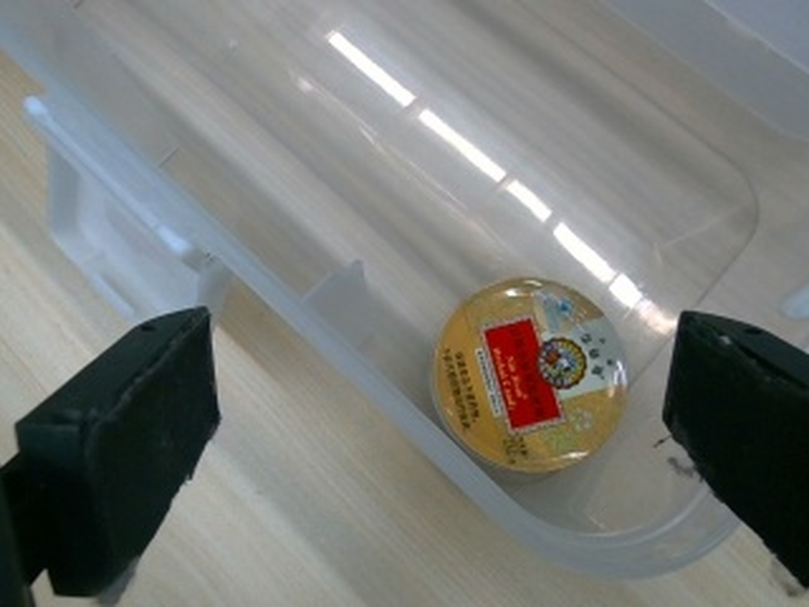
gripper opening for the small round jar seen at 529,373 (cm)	7
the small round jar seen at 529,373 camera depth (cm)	19
